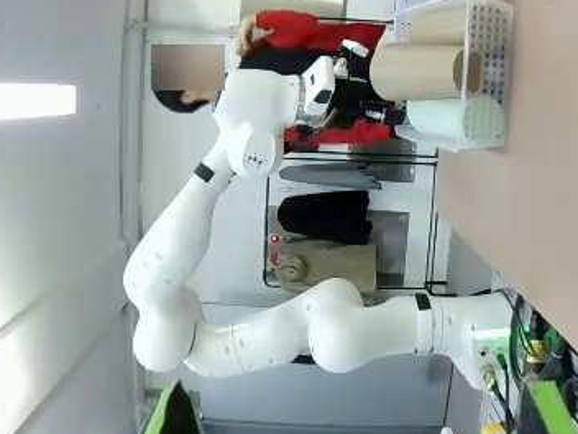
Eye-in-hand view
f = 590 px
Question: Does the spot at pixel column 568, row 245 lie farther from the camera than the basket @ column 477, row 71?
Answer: No

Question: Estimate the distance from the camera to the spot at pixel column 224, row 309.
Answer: 434 cm

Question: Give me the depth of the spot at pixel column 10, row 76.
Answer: 242 cm

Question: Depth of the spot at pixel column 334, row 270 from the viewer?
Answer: 417 cm

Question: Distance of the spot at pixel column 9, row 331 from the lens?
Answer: 250 cm

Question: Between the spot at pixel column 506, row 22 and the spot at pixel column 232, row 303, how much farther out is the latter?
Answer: 368 cm

